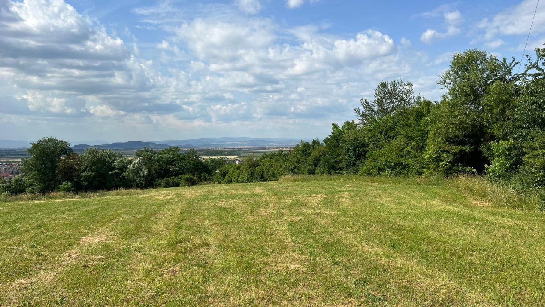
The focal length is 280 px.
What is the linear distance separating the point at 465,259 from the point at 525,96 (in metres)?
9.46

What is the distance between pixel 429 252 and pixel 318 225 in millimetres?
3078

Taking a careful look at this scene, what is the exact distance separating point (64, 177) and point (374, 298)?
135ft

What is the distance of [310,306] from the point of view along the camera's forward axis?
13.6ft

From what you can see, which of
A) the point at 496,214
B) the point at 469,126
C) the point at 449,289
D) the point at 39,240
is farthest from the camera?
the point at 469,126

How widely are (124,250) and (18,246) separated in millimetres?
2617

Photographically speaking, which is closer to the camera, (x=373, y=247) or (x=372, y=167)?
(x=373, y=247)

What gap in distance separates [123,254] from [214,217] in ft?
12.2

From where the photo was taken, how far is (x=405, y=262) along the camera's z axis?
18.2 feet

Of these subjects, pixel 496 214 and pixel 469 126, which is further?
pixel 469 126

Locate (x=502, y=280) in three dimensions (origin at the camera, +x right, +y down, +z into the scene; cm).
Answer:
(388, 213, 480)

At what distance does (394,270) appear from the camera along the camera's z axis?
5246 mm

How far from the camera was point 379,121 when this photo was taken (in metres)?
27.8

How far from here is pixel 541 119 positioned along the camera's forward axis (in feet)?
35.1

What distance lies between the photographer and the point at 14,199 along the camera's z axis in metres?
18.3

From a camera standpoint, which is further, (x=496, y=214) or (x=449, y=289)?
(x=496, y=214)

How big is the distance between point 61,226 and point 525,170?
1697cm

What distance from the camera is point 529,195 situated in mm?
10492

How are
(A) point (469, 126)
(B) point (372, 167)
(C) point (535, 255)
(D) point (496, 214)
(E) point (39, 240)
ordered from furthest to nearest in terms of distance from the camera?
(B) point (372, 167) → (A) point (469, 126) → (D) point (496, 214) → (E) point (39, 240) → (C) point (535, 255)

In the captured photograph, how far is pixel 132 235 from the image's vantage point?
757cm

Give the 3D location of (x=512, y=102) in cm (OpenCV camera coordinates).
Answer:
(1264, -268, 1500)

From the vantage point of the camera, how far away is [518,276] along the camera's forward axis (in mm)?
4906

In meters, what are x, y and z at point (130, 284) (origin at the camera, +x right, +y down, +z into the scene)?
(-2.37, 2.18, 4.75)
